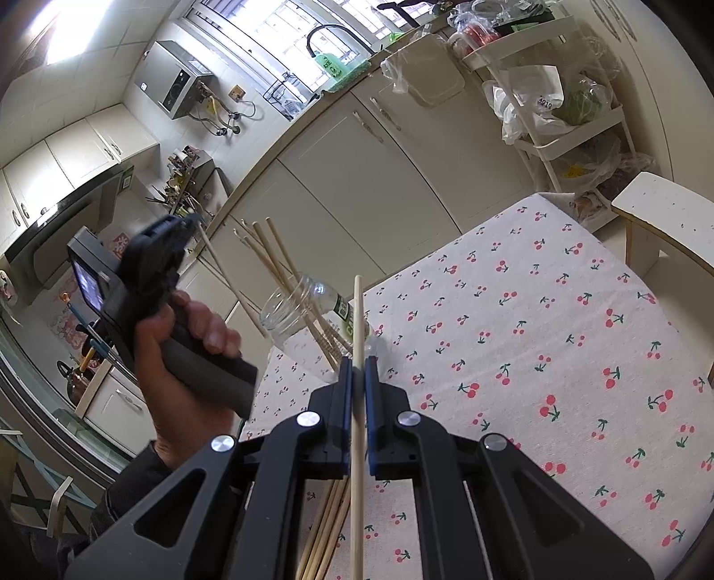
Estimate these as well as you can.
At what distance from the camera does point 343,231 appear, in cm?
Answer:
about 110.4 cm
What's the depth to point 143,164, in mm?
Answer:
about 1410 mm
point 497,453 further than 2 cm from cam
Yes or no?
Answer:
yes
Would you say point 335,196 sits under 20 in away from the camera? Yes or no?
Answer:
no
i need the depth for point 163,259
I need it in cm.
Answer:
about 18.7 cm
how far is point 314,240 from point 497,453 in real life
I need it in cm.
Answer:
about 116.2 cm
